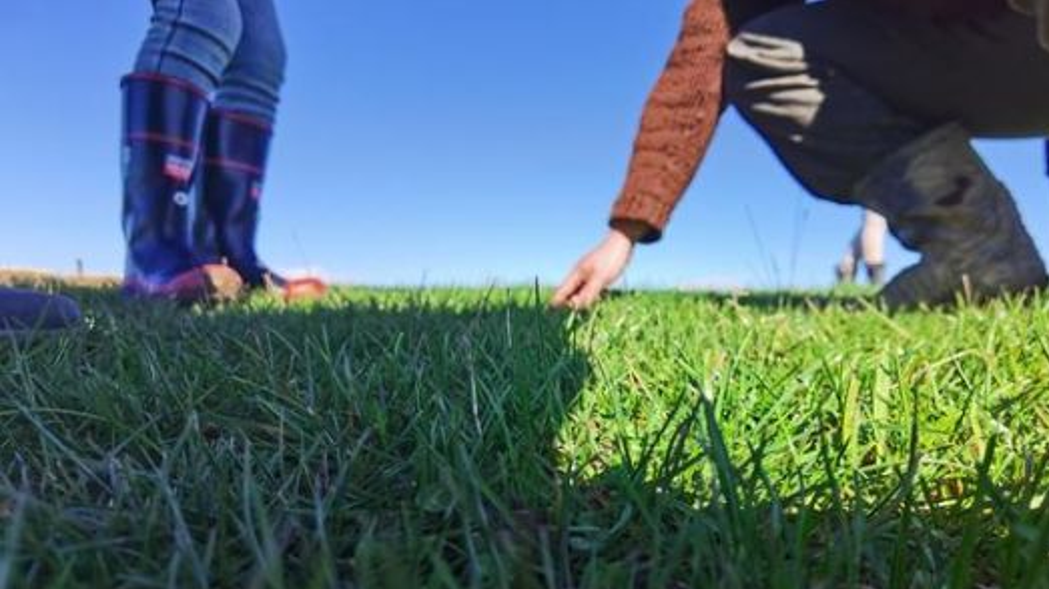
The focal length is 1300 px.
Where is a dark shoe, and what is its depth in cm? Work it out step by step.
Position in the image: (165, 193)
Endpoints: (153, 75), (177, 301)
Size in the image = √((177 - 153)² + (301 - 75)²) = 227 px
Real size ≈ 33.8 cm
Distance = focal length × real size / size in the image = 1300 × 33.8 / 227 = 193.6 cm
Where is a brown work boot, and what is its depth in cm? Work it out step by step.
Position in the image: (951, 223)
Endpoints: (899, 151), (1001, 295)
Size in the image = √((1001 - 899)² + (295 - 151)²) = 176 px
Real size ≈ 25.1 cm
Distance = focal length × real size / size in the image = 1300 × 25.1 / 176 = 185.4 cm
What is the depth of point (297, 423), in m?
1.120
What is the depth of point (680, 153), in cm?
183.7
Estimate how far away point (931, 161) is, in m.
1.841
